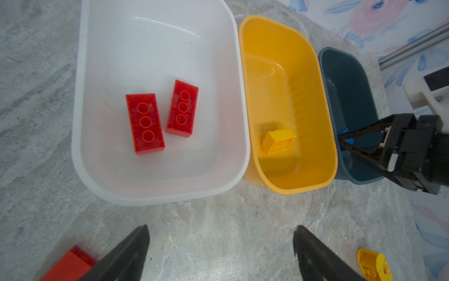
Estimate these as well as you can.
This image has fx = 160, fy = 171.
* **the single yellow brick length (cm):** 5.8
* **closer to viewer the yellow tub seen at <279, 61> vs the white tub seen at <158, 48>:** white tub
